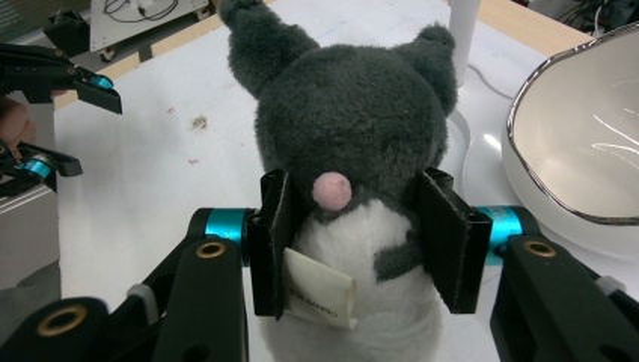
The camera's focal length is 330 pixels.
[request] If the white bowl at <571, 134> were nudged toward the picture's centre line, which way would it travel, left or right?
[reply] left
[request] Facing the same way as the lens, would the white bowl at <571, 134> be off to your left or right?
[reply] right
